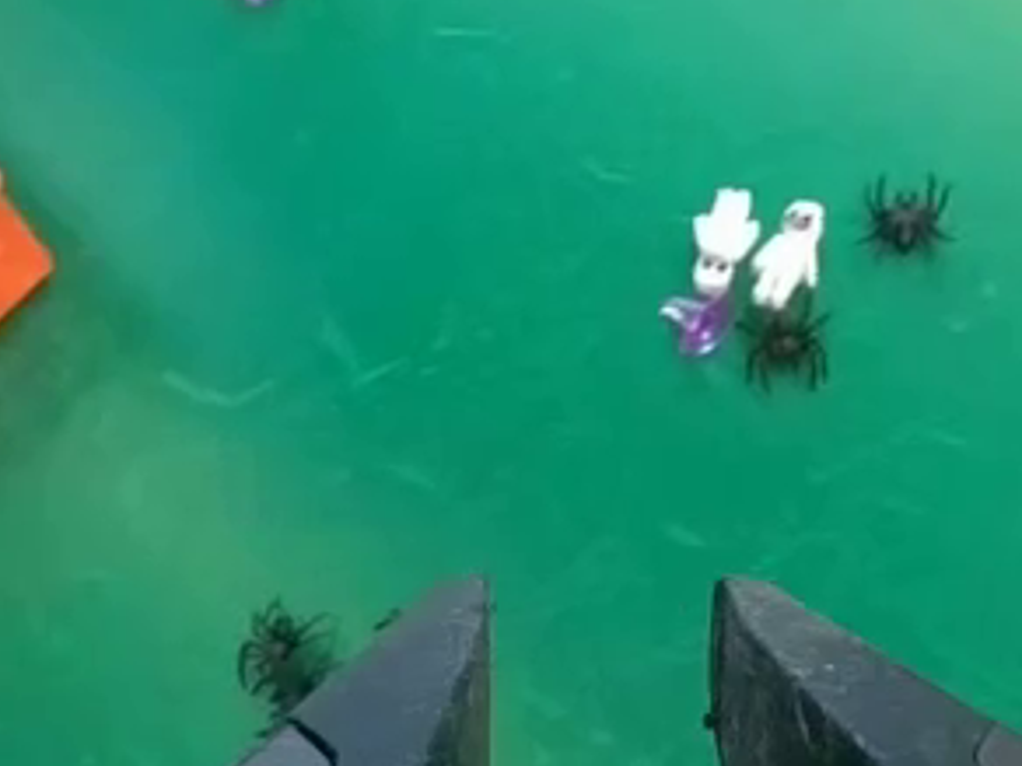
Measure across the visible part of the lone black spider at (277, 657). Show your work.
Physical size ≈ 3.2 cm
Edges: (244, 690), (319, 616)
Size in the image = √((319 - 244)² + (690 - 616)²) = 105 px
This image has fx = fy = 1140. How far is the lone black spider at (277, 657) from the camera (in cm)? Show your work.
Distance from the camera = focal length × physical size / size in the image = 1140 × 3.2 / 105 = 34.7 cm
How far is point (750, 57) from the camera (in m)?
0.400
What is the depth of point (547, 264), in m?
0.388
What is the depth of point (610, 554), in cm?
34.2
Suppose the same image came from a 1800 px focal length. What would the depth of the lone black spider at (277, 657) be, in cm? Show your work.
Distance from the camera = focal length × physical size / size in the image = 1800 × 3.2 / 105 = 54.9 cm
